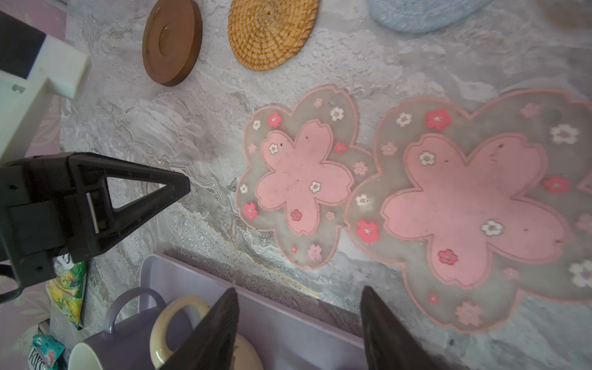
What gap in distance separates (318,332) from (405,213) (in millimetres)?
126

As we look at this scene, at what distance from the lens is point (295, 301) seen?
201 mm

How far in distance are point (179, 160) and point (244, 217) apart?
127 millimetres

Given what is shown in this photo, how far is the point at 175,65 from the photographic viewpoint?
265 millimetres

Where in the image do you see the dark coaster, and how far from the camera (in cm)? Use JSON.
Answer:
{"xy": [171, 42], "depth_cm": 27.3}

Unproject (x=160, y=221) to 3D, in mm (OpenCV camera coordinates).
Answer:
(-194, 55, 295)

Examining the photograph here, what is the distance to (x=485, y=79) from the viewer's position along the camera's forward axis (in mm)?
138

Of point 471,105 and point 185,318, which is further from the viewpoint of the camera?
point 185,318

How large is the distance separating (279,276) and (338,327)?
6.7 centimetres

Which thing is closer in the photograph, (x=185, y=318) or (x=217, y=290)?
(x=217, y=290)

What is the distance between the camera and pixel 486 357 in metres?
0.14

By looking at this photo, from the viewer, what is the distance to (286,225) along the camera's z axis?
20.4 cm

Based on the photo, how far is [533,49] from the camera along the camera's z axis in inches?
5.05

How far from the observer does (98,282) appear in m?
0.38

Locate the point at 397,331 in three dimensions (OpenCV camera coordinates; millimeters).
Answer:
(32, 46, 68)

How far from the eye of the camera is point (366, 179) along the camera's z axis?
17.0cm

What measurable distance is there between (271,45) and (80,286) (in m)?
0.52

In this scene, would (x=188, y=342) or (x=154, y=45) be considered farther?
(x=154, y=45)
